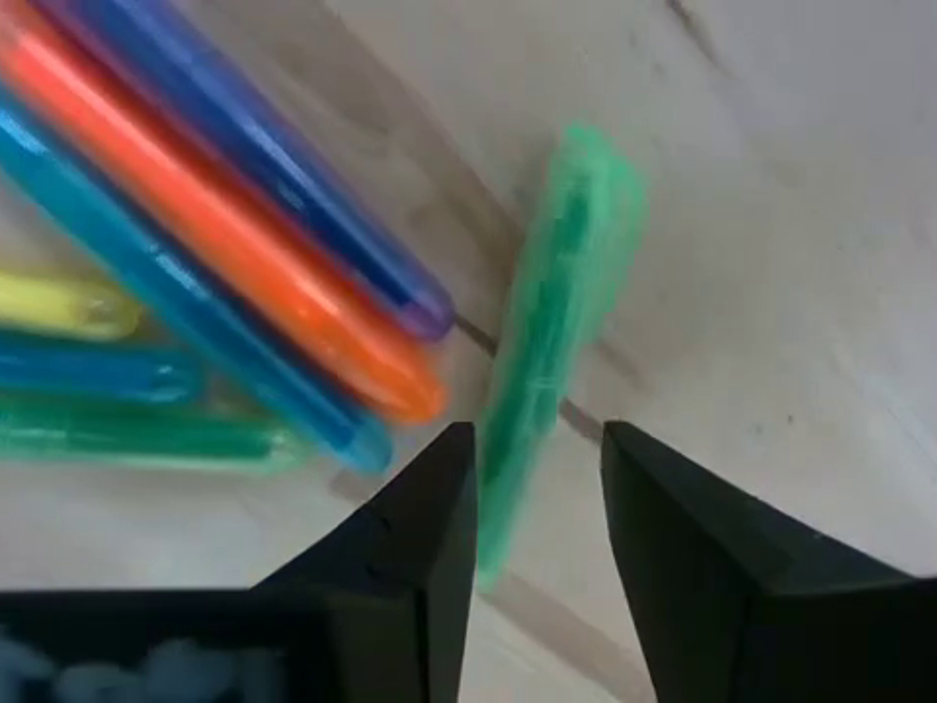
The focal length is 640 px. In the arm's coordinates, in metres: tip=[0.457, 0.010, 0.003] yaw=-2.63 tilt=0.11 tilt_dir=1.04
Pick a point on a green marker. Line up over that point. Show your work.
Green marker: at (582, 243)
Going straight down, the gripper lands at: (552, 441)
Error right in the picture ≈ 0.002 m
Error up in the picture ≈ 0.037 m
Picture right, in the arm's axes = (cos(yaw), sin(yaw)) = (cos(-2.63), sin(-2.63)) = (-0.872, -0.490)
Picture up, in the arm's axes = (-sin(yaw), cos(yaw)) = (0.490, -0.872)
Move = error right × picture right + error up × picture up = 0.002 × (-0.872, -0.490) + 0.037 × (0.490, -0.872) = (0.016, -0.033) m
New position = tip + move = (0.457, 0.010) + (0.016, -0.033) = (0.473, -0.023) m
Distance to move = √(0.016² + (-0.033)²) = 0.037 m
Already lined up (within 0.02 m)? 0.037 ≥ 0.02, so no
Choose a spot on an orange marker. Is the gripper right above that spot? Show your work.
Orange marker: at (252, 245)
Going straight down, the gripper lands at: (552, 441)
Error right in the picture ≈ -0.046 m
Error up in the picture ≈ 0.036 m
Picture right, in the arm's axes = (cos(yaw), sin(yaw)) = (cos(-2.63), sin(-2.63)) = (-0.872, -0.490)
Picture up, in the arm's axes = (-sin(yaw), cos(yaw)) = (0.490, -0.872)
Move = error right × picture right + error up × picture up = -0.046 × (-0.872, -0.490) + 0.036 × (0.490, -0.872) = (0.058, -0.009) m
New position = tip + move = (0.457, 0.010) + (0.058, -0.009) = (0.515, 0.001) m
Distance to move = √(0.058² + (-0.009)²) = 0.059 m
Lined up (within 0.02 m)? 0.059 ≥ 0.02, so no
